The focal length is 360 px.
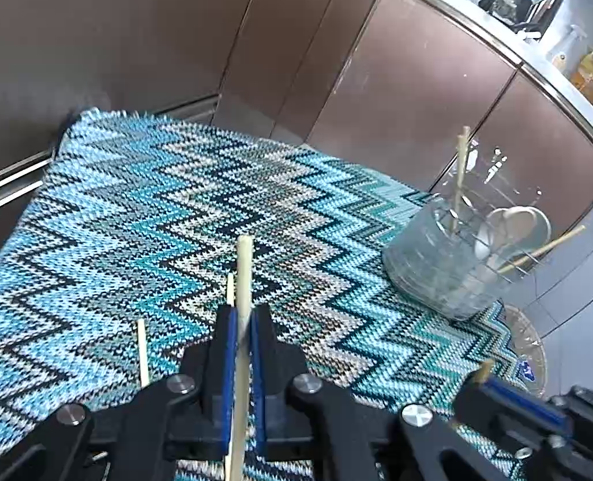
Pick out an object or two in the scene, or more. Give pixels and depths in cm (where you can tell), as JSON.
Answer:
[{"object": "zigzag cloth", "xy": [146, 202], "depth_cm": 30.9}, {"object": "pale wooden chopstick", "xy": [244, 260], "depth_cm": 13.1}, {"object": "clear glass holder", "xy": [439, 271]}]

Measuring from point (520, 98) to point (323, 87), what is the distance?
0.602m

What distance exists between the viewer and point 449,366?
1.115 ft

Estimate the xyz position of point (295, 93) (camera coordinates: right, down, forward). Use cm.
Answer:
(0.4, -37.9, 86.2)

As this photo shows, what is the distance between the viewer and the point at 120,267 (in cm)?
25.9

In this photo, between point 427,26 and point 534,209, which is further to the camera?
point 427,26

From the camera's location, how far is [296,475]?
21.6 cm

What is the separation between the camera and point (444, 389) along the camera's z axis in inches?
12.55

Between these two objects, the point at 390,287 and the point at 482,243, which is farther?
the point at 390,287

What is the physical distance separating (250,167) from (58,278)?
244 mm

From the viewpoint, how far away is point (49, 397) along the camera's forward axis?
6.93 inches

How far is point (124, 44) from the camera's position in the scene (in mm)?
325

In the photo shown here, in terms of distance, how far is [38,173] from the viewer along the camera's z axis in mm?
332

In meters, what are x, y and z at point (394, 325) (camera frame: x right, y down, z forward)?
(0.100, 0.086, 0.343)

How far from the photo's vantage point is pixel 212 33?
44.1cm

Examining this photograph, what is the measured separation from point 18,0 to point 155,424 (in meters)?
0.333

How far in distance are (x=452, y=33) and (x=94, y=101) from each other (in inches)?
36.09

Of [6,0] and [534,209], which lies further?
[534,209]
